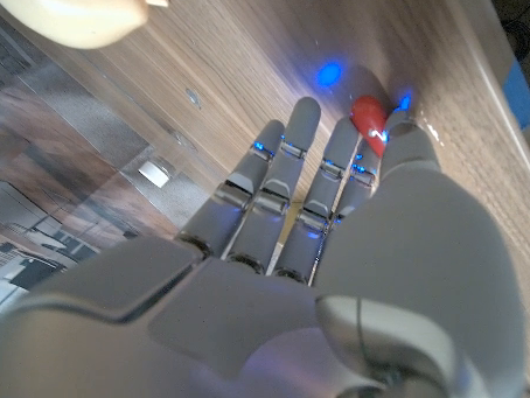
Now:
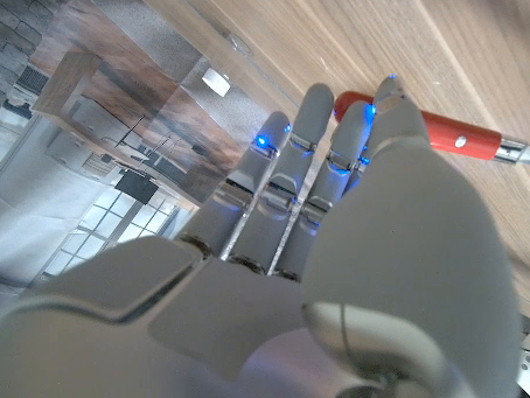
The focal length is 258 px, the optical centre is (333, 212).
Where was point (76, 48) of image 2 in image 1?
[0, 131]
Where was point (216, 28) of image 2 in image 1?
[162, 125]
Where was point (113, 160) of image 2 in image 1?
[16, 249]
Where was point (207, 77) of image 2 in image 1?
[144, 170]
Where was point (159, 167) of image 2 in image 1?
[77, 256]
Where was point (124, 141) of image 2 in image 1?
[36, 228]
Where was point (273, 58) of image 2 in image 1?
[215, 156]
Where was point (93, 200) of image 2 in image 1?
out of view
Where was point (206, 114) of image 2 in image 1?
[145, 200]
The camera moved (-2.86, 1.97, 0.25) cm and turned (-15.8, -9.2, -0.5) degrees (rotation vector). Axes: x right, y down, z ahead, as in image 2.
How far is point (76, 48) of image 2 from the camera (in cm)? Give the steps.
Match in image 1: (0, 131)
Lens distortion: small, but non-square pixels can throw off triangulation
Depth by eye ≈ 55.5 cm
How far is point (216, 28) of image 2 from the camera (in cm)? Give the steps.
Match in image 1: (162, 125)
Lens distortion: small, but non-square pixels can throw off triangulation
Depth by eye ≈ 42.8 cm
